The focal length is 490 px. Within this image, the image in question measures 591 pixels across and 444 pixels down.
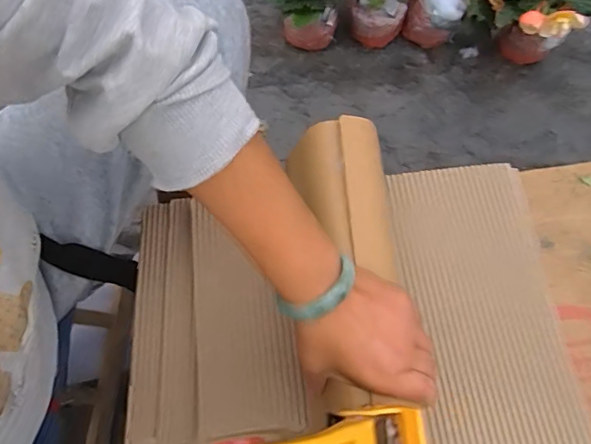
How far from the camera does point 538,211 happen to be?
1.735 ft

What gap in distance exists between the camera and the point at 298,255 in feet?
1.032

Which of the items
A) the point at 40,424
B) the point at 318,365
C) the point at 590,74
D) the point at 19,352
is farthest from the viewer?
the point at 590,74

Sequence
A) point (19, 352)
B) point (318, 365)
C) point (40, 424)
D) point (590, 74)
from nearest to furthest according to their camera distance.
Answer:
point (19, 352)
point (318, 365)
point (40, 424)
point (590, 74)

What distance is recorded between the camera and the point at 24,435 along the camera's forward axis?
37.9 cm

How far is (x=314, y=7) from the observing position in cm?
76.4

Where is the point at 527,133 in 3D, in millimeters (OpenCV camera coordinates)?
(392, -151, 827)

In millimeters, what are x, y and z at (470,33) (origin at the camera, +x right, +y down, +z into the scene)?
(315, -341, 860)

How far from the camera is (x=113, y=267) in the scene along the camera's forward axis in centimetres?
50.0

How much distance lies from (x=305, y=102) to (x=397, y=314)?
58.0 cm

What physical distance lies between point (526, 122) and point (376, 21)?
311 mm

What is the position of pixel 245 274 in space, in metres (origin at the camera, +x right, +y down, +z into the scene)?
(-0.050, 0.050, 0.497)

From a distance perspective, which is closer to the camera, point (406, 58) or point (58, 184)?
point (58, 184)

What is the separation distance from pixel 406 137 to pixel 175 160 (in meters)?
0.631

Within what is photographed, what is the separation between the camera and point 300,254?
315 mm

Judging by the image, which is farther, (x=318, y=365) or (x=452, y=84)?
(x=452, y=84)

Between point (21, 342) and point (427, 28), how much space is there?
79.2 cm

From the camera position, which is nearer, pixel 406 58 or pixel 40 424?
pixel 40 424

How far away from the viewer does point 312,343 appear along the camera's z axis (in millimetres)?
350

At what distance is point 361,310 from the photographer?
13.59 inches

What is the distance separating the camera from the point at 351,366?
346 millimetres

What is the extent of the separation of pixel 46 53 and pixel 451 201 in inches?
16.28

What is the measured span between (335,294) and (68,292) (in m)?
0.282
